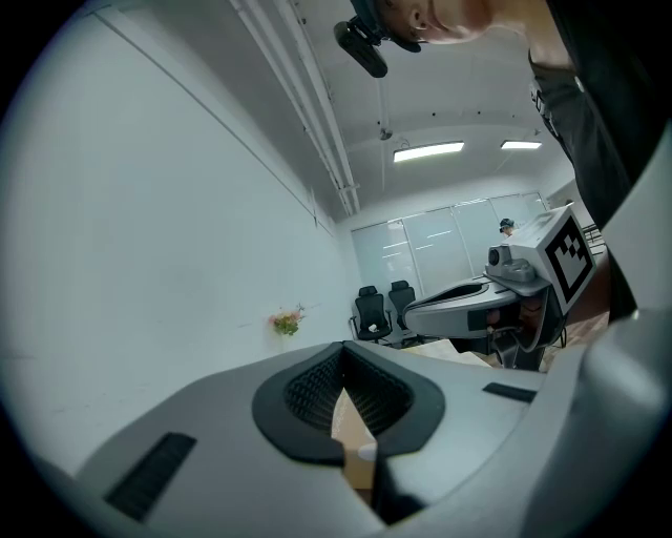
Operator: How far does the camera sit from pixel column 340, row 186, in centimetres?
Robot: approximately 210.4 centimetres
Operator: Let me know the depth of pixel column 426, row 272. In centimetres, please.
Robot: approximately 252.1 centimetres
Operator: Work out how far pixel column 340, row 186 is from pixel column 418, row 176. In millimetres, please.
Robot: approximately 1736 millimetres
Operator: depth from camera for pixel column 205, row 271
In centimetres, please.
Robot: approximately 49.8 centimetres
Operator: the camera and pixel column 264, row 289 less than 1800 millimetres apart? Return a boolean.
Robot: true
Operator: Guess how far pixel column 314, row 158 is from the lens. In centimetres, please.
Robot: approximately 222.5 centimetres
